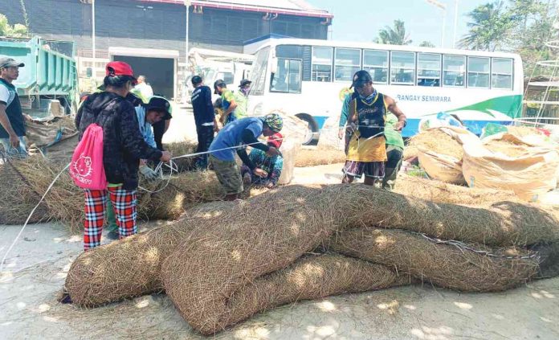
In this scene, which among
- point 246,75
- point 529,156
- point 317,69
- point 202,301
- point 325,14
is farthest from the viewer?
point 325,14

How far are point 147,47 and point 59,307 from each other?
31713mm

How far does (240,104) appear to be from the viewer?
8.55 metres

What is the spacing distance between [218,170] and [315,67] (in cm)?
826

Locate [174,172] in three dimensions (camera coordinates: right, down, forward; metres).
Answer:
(-1.40, 0.03, 5.82)

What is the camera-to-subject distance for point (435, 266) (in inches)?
137

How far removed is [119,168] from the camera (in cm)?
331

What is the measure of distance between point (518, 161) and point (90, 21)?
3221cm

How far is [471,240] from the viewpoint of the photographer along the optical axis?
3.75 metres

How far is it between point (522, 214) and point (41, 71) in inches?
345

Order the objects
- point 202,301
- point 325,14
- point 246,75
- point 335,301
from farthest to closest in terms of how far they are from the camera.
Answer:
point 325,14 > point 246,75 > point 335,301 > point 202,301

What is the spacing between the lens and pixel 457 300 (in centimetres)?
346

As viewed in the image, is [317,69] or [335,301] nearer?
[335,301]

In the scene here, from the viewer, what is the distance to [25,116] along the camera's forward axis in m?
6.93

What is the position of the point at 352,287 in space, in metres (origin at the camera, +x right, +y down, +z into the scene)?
(0.58, 0.93, 3.46)

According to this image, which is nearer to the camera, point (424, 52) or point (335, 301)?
point (335, 301)

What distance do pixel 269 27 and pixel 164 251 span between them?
31.7m

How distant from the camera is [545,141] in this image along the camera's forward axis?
25.9 ft

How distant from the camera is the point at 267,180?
18.5 feet

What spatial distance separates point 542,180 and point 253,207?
4.85m

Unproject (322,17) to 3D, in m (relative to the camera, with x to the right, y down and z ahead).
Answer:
(3.25, -11.54, 32.91)

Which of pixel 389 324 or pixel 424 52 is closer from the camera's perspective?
pixel 389 324

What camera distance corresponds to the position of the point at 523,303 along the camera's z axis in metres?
3.46
